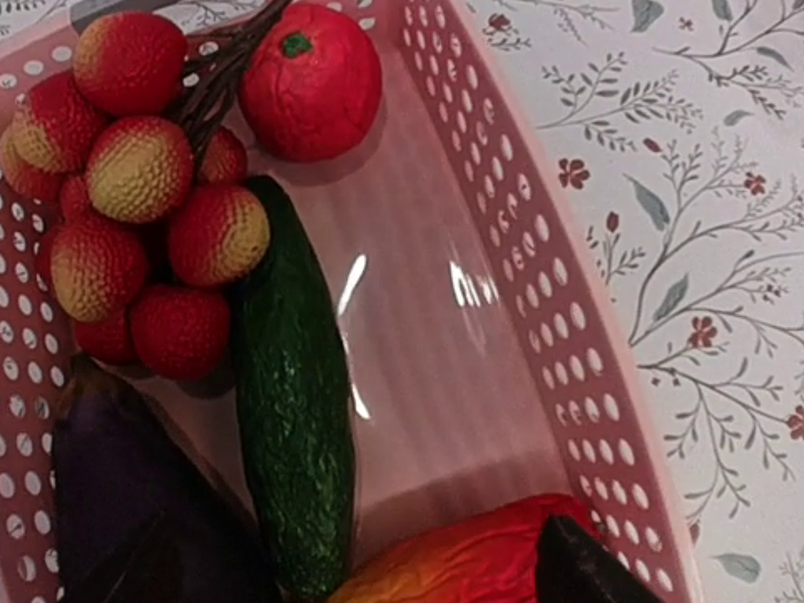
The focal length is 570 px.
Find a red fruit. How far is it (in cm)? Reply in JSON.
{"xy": [181, 326], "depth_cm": 19.2}
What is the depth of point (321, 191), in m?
0.254
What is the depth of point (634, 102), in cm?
26.1
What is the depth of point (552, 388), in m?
0.203
